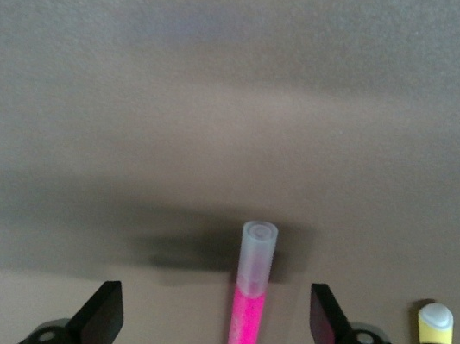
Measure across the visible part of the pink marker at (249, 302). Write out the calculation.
True span ≈ 1.6 cm
Opposite edges: (233, 300), (264, 304)
Span in pixels = √((264 − 233)² + (304 − 300)²) = 31 px
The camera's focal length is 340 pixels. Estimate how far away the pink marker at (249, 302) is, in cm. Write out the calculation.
Depth = focal length × true span ÷ span in pixels = 340 × 1.6 ÷ 31 = 17.5 cm
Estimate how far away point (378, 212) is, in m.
0.147
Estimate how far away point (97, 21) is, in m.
0.111
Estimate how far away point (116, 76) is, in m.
0.120
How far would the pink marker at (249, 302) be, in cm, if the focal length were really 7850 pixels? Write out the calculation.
Depth = focal length × true span ÷ span in pixels = 7850 × 1.6 ÷ 31 = 405.2 cm
